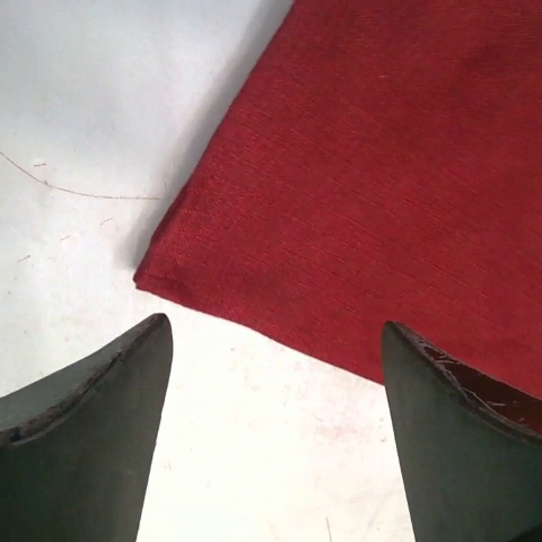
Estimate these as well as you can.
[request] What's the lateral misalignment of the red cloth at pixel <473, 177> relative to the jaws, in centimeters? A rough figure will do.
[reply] 8 centimeters to the right
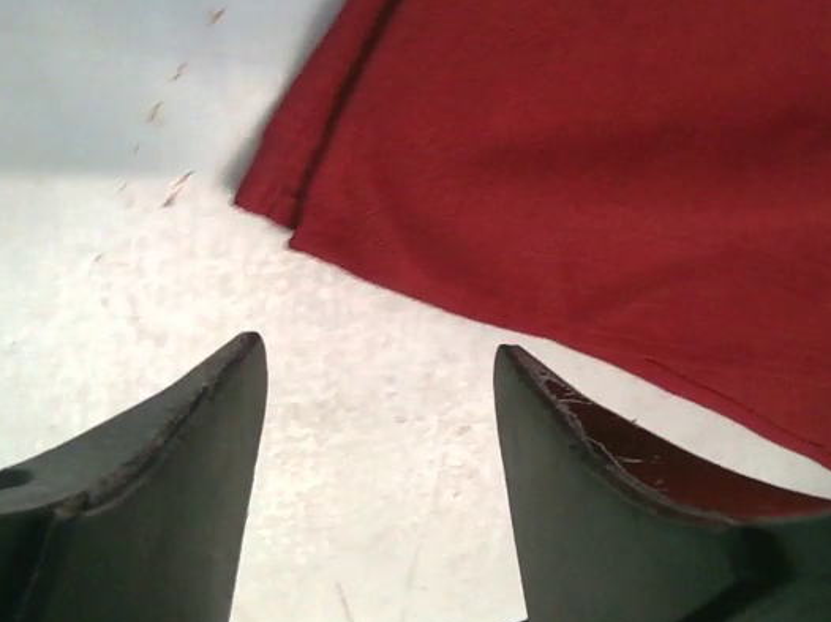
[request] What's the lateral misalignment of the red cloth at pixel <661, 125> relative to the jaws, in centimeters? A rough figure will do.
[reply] 9 centimeters to the right
